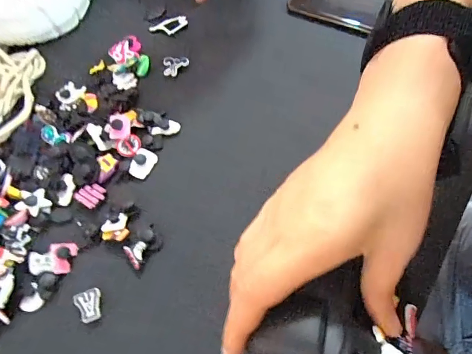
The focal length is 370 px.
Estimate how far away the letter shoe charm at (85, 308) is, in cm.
31.5
